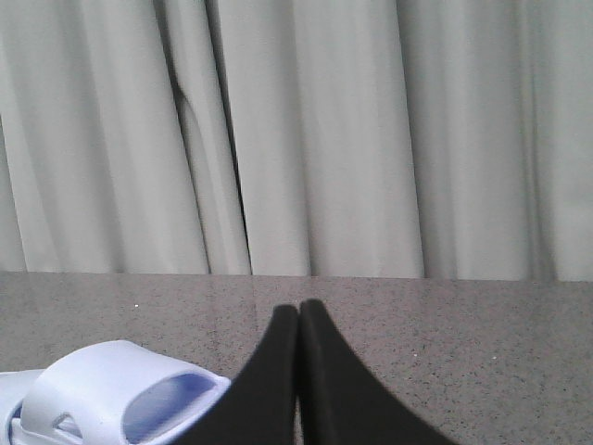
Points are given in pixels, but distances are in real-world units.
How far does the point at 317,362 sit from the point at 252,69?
0.610 metres

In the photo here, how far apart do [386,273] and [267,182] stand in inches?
8.76

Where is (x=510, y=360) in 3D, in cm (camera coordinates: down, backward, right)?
(13.9, -43.4, 19.9)

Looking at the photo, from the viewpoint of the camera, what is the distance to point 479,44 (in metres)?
0.561

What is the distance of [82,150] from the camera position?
0.769 m

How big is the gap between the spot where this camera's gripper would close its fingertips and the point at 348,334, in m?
0.411

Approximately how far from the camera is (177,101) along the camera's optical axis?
73.1 centimetres

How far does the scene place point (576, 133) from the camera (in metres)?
0.560

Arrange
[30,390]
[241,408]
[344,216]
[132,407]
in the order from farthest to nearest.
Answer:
[344,216] > [30,390] > [132,407] > [241,408]

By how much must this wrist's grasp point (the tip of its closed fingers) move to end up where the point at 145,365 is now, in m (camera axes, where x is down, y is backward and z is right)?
(0.071, -0.190, -0.105)

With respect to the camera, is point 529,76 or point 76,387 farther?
point 529,76

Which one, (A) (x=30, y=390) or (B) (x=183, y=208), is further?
(B) (x=183, y=208)

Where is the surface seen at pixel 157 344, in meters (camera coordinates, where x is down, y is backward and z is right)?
(0.154, -0.533, -0.167)

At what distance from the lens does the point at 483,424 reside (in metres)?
0.354

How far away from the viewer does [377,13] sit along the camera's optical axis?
0.583 meters

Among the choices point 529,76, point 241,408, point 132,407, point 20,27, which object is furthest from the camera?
point 20,27

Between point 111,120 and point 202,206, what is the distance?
21.1 centimetres

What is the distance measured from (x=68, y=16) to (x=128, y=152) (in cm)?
23.3

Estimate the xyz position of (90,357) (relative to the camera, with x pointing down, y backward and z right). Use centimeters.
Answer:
(9.8, -31.1, -14.3)

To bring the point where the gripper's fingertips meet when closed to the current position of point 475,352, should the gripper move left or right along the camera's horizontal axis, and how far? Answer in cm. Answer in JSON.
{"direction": "right", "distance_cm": 17.3}

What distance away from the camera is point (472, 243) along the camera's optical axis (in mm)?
615

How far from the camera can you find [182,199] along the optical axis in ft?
2.422

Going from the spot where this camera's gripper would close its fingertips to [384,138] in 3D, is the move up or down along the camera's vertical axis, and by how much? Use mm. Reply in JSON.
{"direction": "up", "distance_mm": 132}

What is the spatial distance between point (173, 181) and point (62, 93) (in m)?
0.236

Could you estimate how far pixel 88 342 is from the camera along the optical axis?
556mm

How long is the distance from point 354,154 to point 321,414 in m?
0.595
